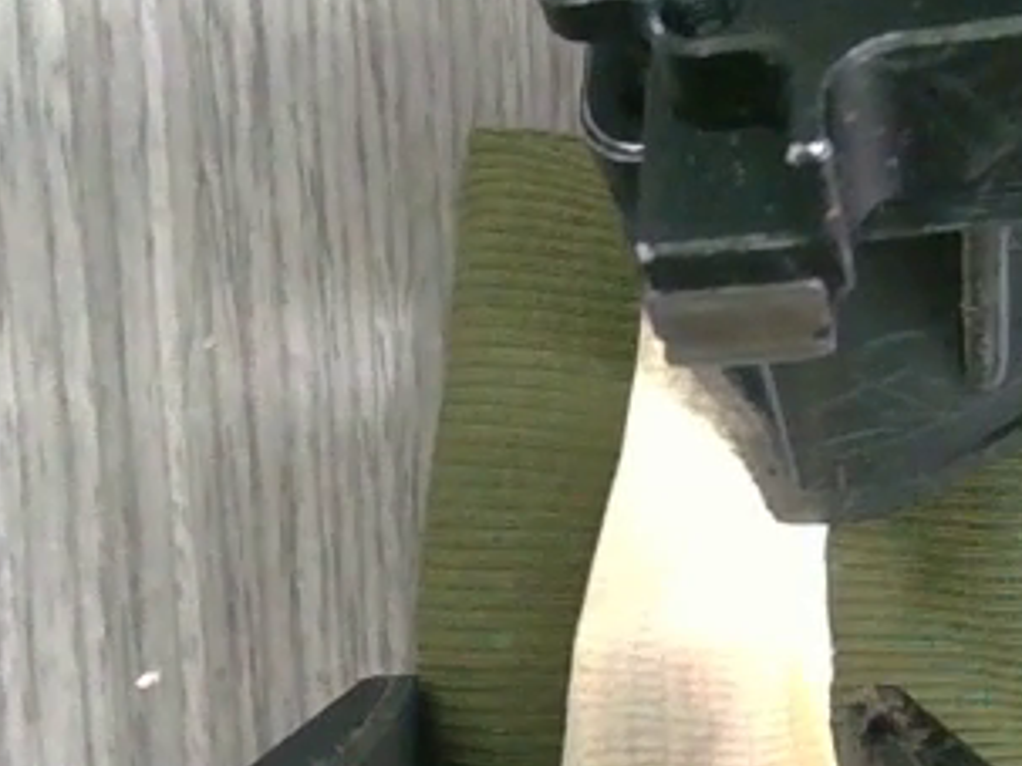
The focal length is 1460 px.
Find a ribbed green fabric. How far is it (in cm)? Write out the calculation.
Pixel: (544, 285)
Opposite edges: (422, 566), (586, 586)
Span in the image = sqrt((586 - 422)**2 + (586 - 566)**2) = 165 px
Actual span ~ 1.8 cm
Distance from the camera = focal length * actual span / span in the image = 1460 * 1.8 / 165 = 15.9 cm
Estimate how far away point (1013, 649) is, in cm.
17.9
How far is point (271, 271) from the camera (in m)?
0.157
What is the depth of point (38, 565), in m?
0.151
